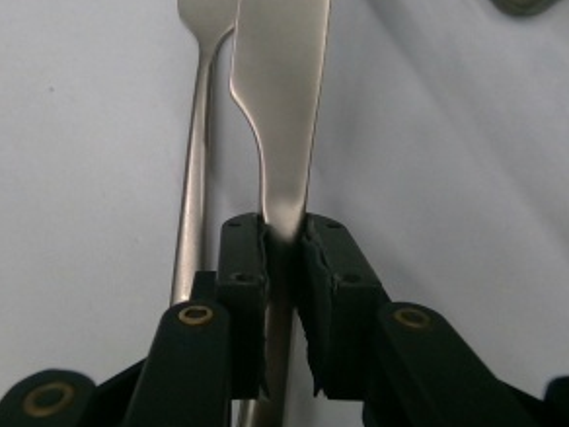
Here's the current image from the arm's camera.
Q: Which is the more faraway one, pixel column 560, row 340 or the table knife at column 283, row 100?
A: pixel column 560, row 340
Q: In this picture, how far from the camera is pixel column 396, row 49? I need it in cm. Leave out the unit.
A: 13.3
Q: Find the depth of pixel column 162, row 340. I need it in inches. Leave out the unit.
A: 2.5
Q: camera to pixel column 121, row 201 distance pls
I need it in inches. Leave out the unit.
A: 4.9
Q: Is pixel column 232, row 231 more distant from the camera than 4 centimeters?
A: Yes
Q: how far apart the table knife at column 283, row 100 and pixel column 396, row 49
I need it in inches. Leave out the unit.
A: 2.5
